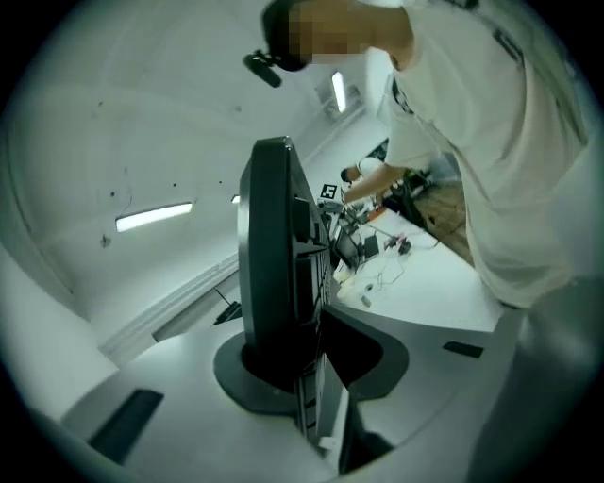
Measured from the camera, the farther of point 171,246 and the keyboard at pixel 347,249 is point 171,246.
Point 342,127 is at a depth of 3.54 meters.
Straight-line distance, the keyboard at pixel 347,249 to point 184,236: 3.92 meters.
